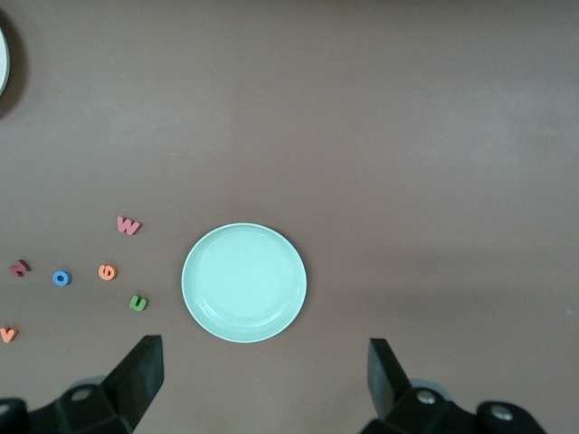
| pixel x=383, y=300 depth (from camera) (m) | 0.586 |
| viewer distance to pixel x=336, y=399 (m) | 0.609 |
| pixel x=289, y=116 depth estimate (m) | 0.548 |
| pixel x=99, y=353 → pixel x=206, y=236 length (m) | 0.292 |
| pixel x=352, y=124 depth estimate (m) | 0.550 |
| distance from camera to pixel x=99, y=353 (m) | 0.598 |
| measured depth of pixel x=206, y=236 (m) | 0.545 |
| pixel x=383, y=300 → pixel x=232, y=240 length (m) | 0.269 |
